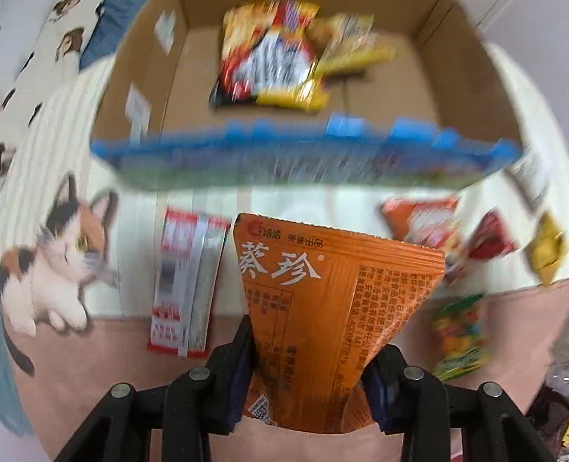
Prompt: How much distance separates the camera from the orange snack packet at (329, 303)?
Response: ~86 mm

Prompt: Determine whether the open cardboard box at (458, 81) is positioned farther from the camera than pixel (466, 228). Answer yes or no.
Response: no

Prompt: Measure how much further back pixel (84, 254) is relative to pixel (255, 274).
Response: ~159 mm

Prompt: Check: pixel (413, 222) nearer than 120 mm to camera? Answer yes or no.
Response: no

